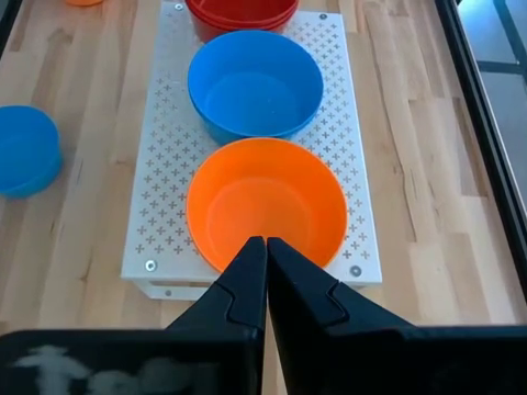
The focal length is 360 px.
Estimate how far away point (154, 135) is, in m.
0.341
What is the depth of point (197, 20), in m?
0.365
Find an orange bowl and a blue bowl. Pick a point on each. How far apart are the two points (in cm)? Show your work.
Orange bowl: at (265, 192), depth ≈ 29.5 cm
Blue bowl: at (6, 147), depth ≈ 46.3 cm
Offset across the image ≈ 33.2 cm
Depth offset = 46.3 - 29.5 = 16.8 cm
Total distance = √(offset across the image² + depth offset²) = √(33.2² + 16.8²) = 37.2 cm
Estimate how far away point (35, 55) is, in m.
0.537
